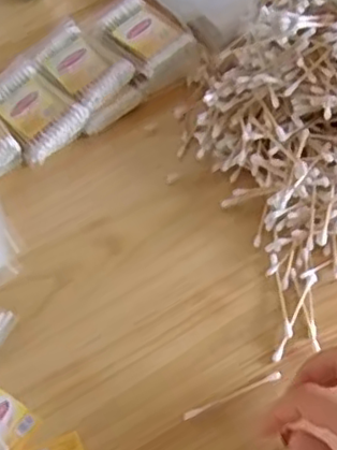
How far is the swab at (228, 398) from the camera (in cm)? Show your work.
Endpoints: (183, 417), (281, 374)
True size: about 7.2 cm
Size in the image = sqrt((281 - 183)^2 + (417 - 374)^2) = 107 px
Focal length: about 680 px
Depth = focal length * true size / size in the image = 680 * 7.2 / 107 = 45.8 cm
